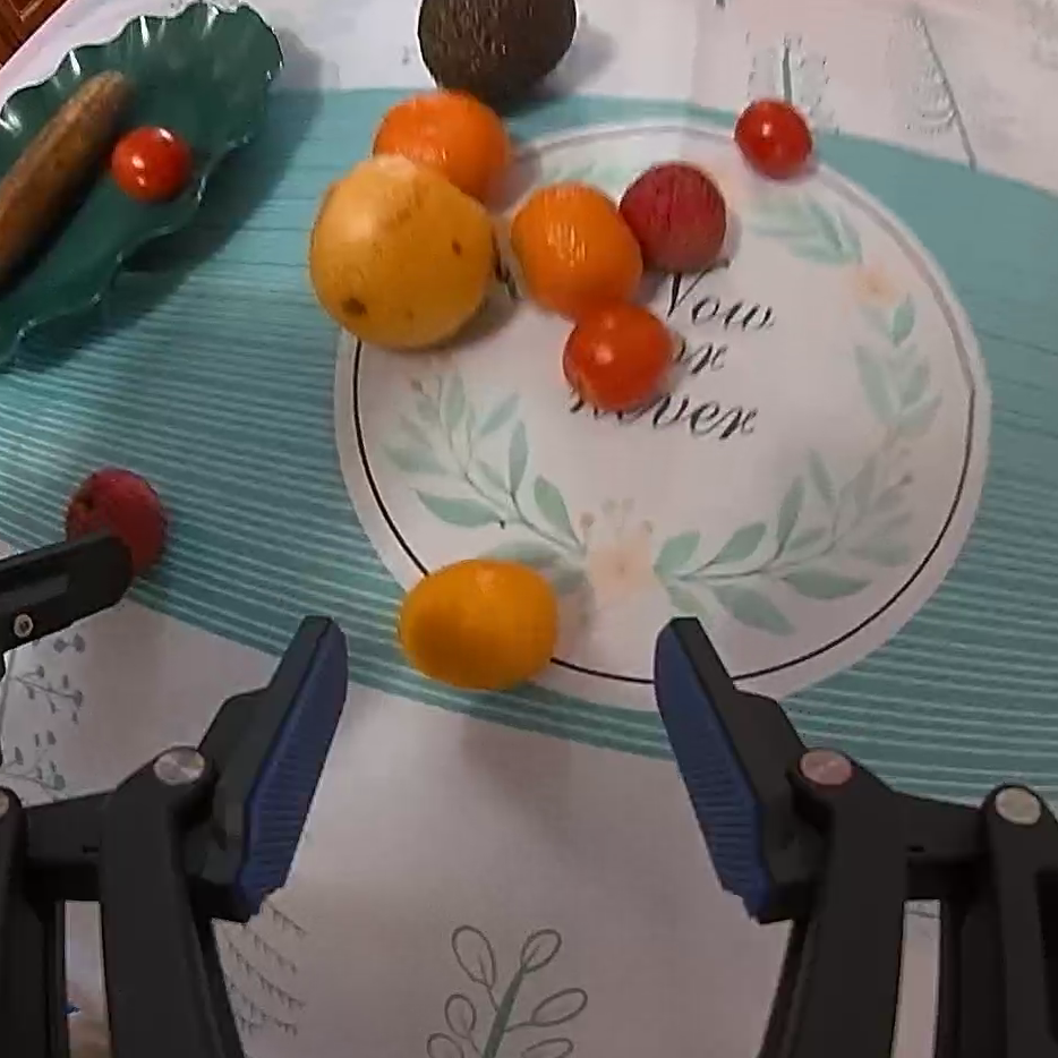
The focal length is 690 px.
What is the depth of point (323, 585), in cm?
18.5
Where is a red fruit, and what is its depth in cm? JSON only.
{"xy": [676, 215], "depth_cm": 18.9}
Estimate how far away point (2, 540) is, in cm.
20.8
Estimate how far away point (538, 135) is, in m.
0.24
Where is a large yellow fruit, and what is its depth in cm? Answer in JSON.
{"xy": [399, 246], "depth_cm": 16.9}
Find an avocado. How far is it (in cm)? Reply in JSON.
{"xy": [494, 26], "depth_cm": 21.5}
